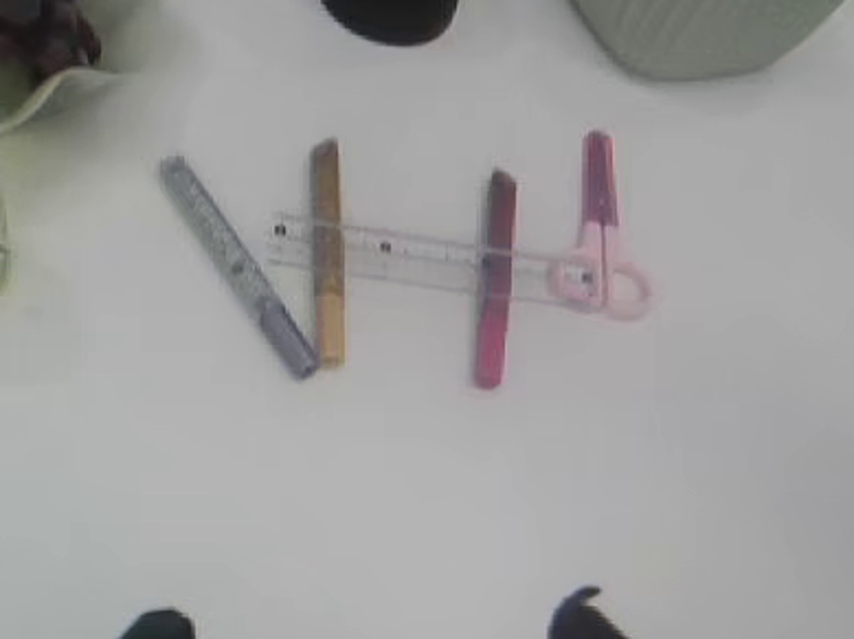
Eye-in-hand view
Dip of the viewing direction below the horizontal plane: 52°
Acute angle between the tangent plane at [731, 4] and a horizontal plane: 85°
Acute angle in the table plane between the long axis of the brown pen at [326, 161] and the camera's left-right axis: 86°
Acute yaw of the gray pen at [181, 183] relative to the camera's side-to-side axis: 55°
